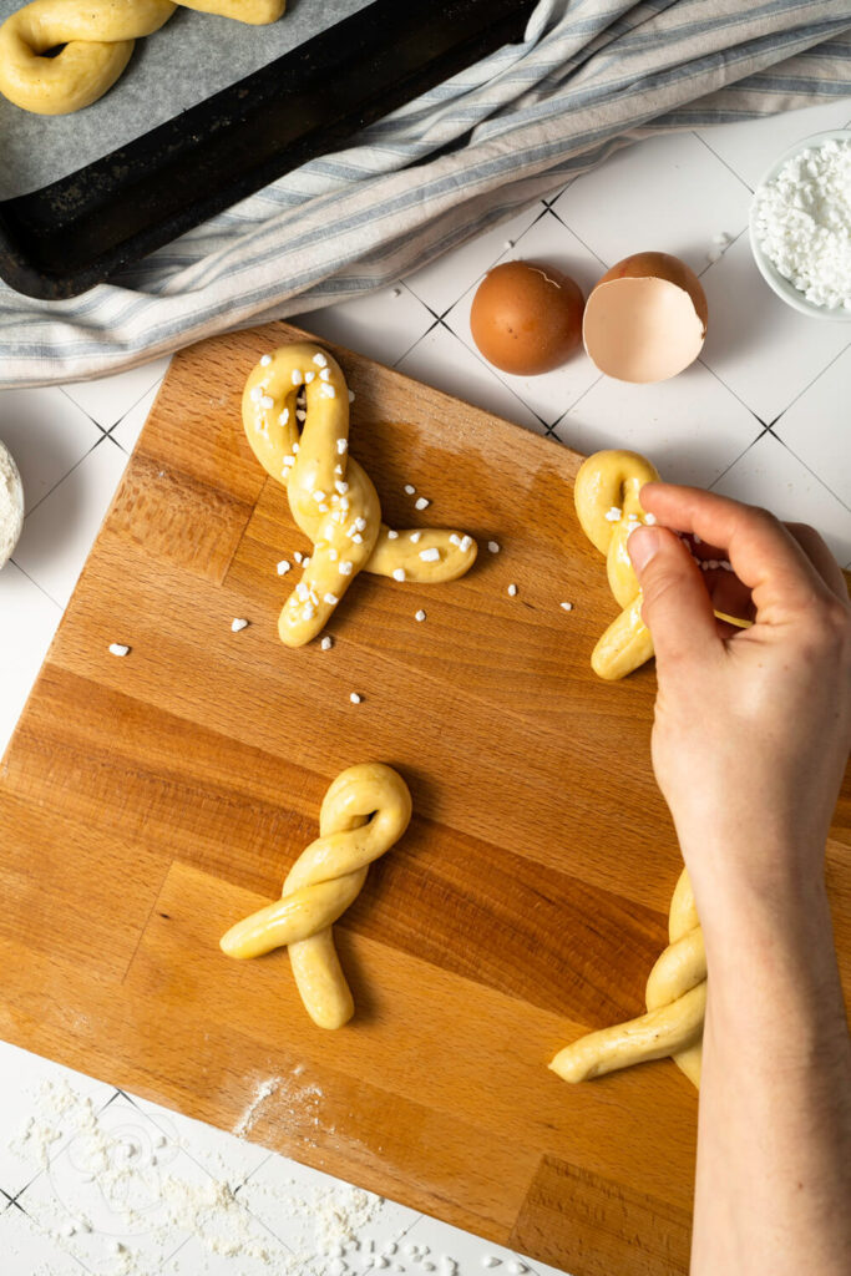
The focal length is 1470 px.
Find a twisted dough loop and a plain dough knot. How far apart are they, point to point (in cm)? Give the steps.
Twisted dough loop: at (332, 490), depth ≈ 54.2 cm
Plain dough knot: at (328, 887), depth ≈ 54.7 cm
Gap across the image ≈ 14.7 cm
Depth gap = 54.7 - 54.2 = 0.5 cm
Straight-line distance = √(gap across the image² + depth gap²) = √(14.7² + 0.5²) = 14.7 cm
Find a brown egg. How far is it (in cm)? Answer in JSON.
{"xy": [526, 318], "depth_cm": 54.5}
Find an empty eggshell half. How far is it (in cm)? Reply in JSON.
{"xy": [646, 318], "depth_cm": 55.4}
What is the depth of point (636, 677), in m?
0.568
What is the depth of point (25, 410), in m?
0.576
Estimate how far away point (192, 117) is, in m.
0.554
